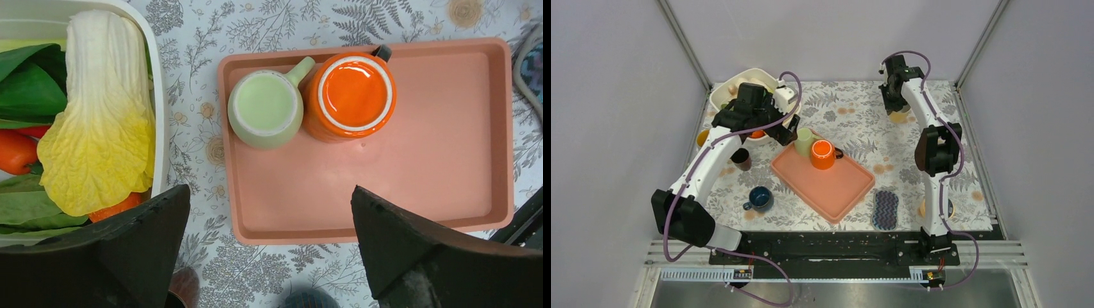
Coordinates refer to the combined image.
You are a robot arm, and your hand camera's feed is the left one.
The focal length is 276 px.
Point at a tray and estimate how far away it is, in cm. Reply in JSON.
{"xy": [448, 160], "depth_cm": 34.4}
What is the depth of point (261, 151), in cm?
34.6
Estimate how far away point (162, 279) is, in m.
0.113
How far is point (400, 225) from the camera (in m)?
0.091
